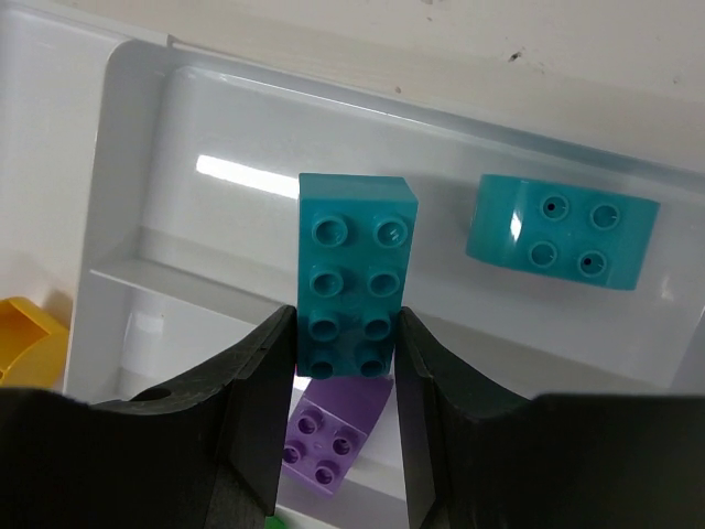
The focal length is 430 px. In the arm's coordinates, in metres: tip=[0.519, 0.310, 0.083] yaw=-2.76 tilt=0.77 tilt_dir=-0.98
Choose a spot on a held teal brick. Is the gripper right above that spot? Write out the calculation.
Held teal brick: pixel (356, 254)
Where the gripper would land: (345, 316)
Error right in the picture: about 0.007 m
Error up in the picture: about 0.024 m
Picture right, in the arm's axes = (cos(yaw), sin(yaw)) = (cos(-2.76), sin(-2.76)) = (-0.928, -0.372)
Picture up, in the arm's axes = (-sin(yaw), cos(yaw)) = (0.372, -0.928)
Move = error right * picture right + error up * picture up = 0.007 * (-0.928, -0.372) + 0.024 * (0.372, -0.928) = (0.002, -0.025) m
New position = tip + move = (0.519, 0.310) + (0.002, -0.025) = (0.521, 0.285) m
Length of the move = sqrt(0.002^2 + (-0.025)^2) = 0.025 m
Lined up (within 0.02 m)? 0.025 >= 0.02, so no
